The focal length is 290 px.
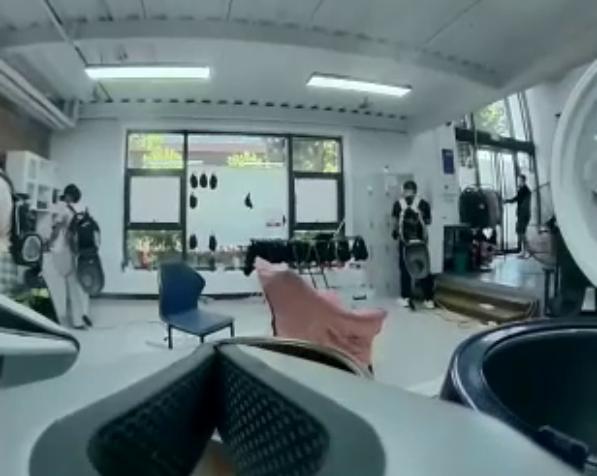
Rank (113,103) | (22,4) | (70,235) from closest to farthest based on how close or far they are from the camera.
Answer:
(22,4) → (70,235) → (113,103)

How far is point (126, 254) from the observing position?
379.8 centimetres

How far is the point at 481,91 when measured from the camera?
3451mm

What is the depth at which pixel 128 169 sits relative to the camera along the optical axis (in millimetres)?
3687

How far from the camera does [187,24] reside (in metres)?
1.965

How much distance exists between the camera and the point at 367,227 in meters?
4.444

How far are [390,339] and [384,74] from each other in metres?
2.834

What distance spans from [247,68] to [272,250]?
2.078m

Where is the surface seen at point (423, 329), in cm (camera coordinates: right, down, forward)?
(131.7, 95.8, 307.2)

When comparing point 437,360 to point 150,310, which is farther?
point 150,310

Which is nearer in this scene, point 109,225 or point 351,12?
point 351,12

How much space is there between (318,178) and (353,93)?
56.08 inches

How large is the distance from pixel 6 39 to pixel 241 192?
3.528 meters

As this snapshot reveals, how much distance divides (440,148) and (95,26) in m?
5.443

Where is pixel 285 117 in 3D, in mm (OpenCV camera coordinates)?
(-139, -1825, 4239)

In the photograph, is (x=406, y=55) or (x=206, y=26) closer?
(x=206, y=26)

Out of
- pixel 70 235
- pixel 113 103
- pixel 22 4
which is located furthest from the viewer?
pixel 113 103

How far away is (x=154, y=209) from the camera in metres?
3.891

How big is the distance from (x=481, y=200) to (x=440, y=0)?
13.658ft

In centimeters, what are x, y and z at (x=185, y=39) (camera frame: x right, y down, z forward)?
(-89.1, -169.1, 200.9)

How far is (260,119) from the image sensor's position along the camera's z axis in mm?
4130

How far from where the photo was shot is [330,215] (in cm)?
481.2

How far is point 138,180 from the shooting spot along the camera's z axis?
3762mm
